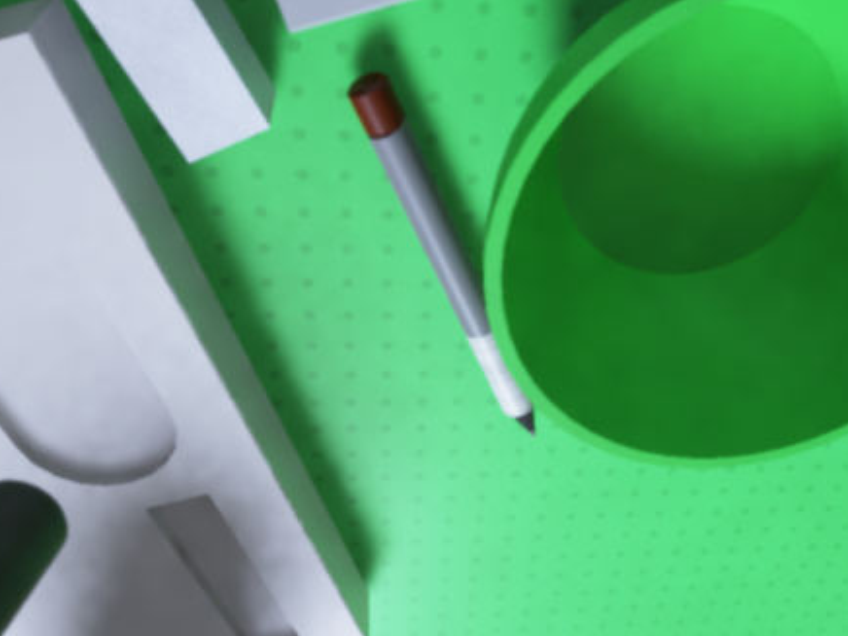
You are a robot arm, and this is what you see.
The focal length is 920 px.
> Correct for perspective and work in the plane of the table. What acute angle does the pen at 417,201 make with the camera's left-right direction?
~67°
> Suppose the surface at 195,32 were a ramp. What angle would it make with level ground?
~1°
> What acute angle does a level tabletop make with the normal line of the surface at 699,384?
~20°
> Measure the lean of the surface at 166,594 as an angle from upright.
~90°
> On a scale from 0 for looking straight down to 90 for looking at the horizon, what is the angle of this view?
~35°
